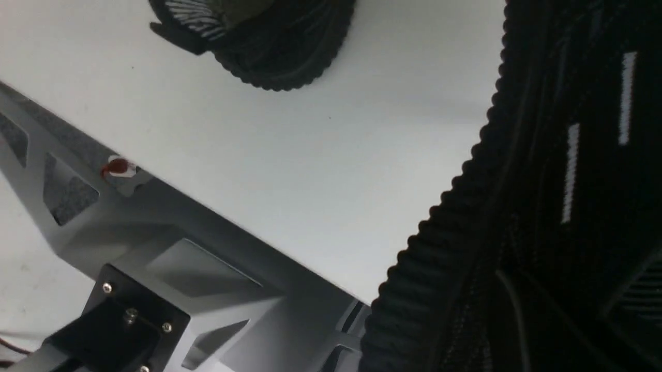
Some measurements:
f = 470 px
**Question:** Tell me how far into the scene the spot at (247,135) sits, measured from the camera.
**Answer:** Depth: 31.5 cm.

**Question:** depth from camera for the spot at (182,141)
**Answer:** Looks like 32.5 cm.

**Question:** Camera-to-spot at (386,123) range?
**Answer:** The camera is 29.5 cm from the spot at (386,123).

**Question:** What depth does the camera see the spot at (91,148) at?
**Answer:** About 35.9 cm.

